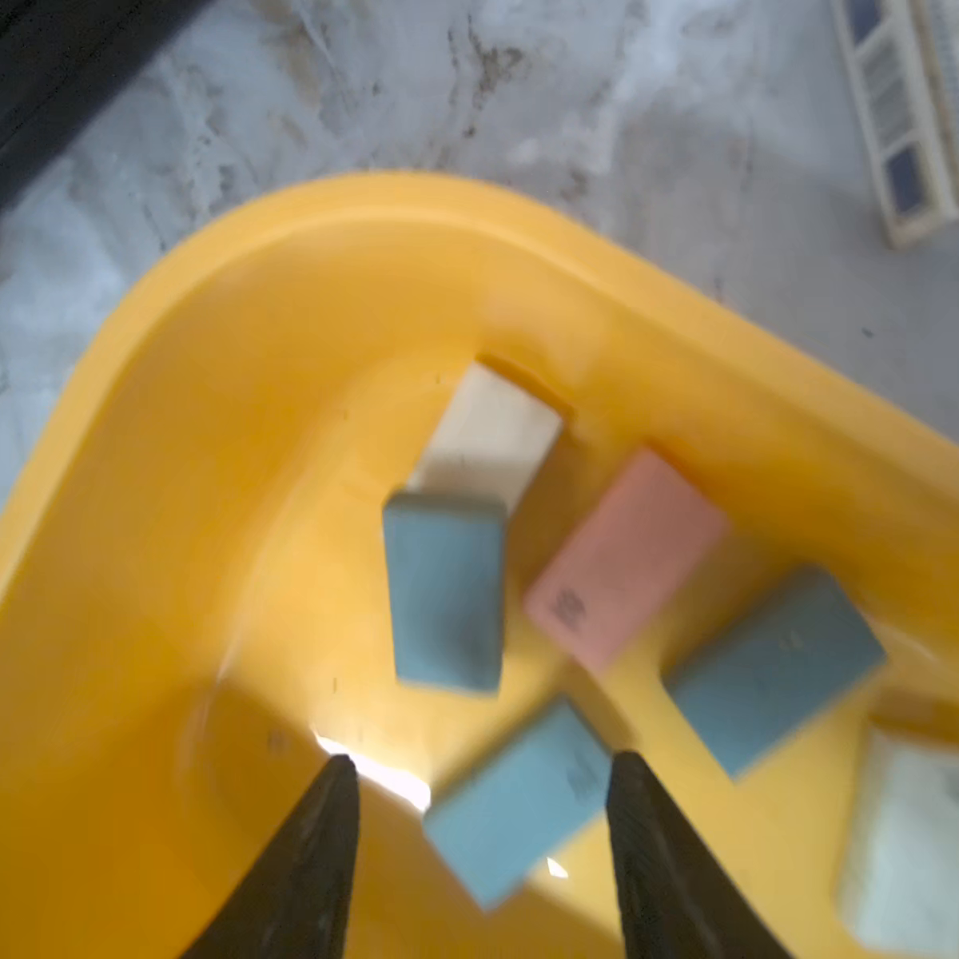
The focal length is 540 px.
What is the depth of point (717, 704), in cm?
12.0
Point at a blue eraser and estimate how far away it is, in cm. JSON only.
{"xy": [519, 809], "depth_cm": 12.2}
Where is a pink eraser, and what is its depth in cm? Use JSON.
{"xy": [628, 565], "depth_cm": 11.8}
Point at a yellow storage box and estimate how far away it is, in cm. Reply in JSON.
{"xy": [103, 497], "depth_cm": 7.9}
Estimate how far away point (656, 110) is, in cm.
12.8
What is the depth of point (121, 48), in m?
0.121
